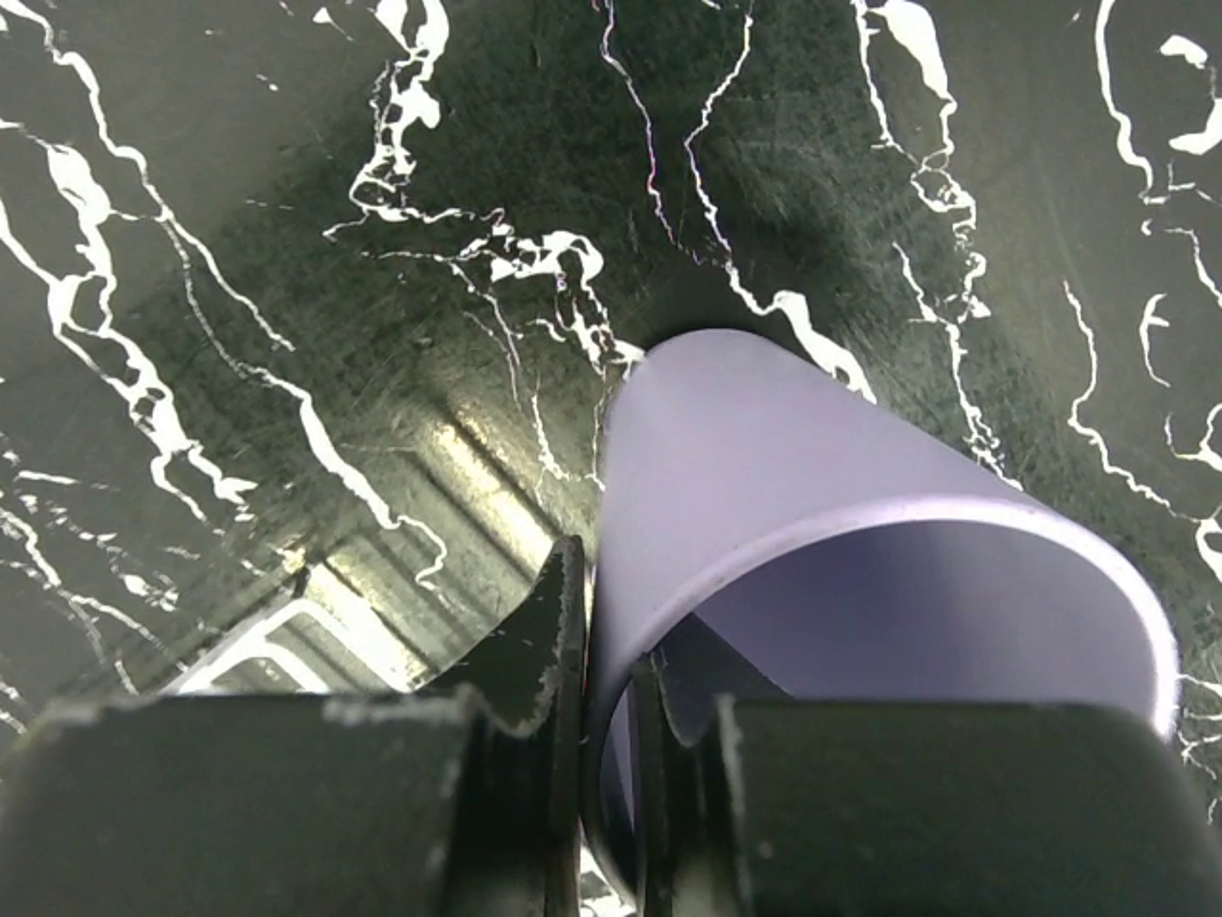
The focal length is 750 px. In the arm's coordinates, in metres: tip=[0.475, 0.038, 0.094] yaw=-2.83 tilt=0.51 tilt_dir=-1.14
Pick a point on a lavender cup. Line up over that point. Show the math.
Lavender cup: pixel (802, 497)
Where the gripper would land: (631, 433)
Gap right in the image ≈ 0.029 m
Gap up in the image ≈ 0.034 m (measured in the arm's xy plane; from this camera angle, the point appears below the landing spot)
Image right, in the arm's axes = (cos(yaw), sin(yaw)) = (cos(-2.83), sin(-2.83)) = (-0.952, -0.307)
Image up, in the arm's axes = (-sin(yaw), cos(yaw)) = (0.307, -0.952)
Move = gap right × image right + gap up × image up = 0.029 × (-0.952, -0.307) + 0.034 × (0.307, -0.952) = (-0.017, -0.041) m
Target = tip + move = (0.475, 0.038) + (-0.017, -0.041) = (0.458, -0.003) m
Length of the move = √((-0.017)² + (-0.041)²) = 0.044 m
Already lined up (within 0.02 m)? 0.044 ≥ 0.02, so no
